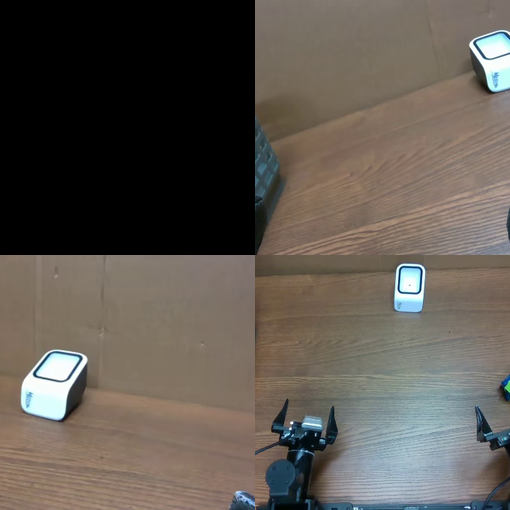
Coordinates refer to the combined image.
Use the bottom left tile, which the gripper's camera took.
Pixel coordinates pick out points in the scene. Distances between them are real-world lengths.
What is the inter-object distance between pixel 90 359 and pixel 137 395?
4.86 inches

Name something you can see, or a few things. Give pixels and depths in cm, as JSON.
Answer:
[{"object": "brown cardboard backdrop", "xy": [156, 312], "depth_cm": 59.1}]

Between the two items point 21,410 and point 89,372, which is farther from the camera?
point 89,372

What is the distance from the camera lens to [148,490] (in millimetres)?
378

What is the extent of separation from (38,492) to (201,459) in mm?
235

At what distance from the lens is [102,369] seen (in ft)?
2.12

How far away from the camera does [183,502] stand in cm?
36.8

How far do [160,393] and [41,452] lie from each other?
296 millimetres

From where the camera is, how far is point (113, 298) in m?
0.60

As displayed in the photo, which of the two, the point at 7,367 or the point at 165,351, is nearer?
the point at 165,351

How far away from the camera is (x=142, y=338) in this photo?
611 mm

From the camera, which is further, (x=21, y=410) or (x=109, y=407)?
(x=109, y=407)

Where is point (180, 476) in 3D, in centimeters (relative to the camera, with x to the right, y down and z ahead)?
(6.8, 12.4, 41.1)

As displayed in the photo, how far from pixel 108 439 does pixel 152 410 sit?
0.14 metres

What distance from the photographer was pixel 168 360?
615 mm

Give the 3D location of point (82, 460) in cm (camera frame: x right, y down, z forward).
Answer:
(-6.3, 10.9, 41.8)

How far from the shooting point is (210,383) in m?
0.61

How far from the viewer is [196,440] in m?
0.50
